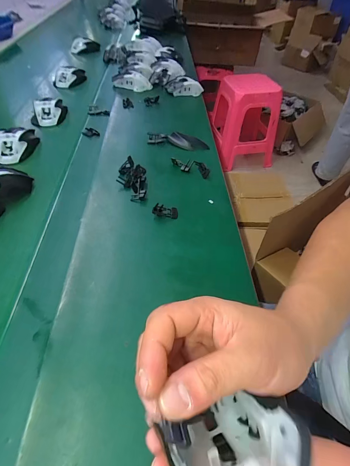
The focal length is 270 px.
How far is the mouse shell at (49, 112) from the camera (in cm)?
62.2
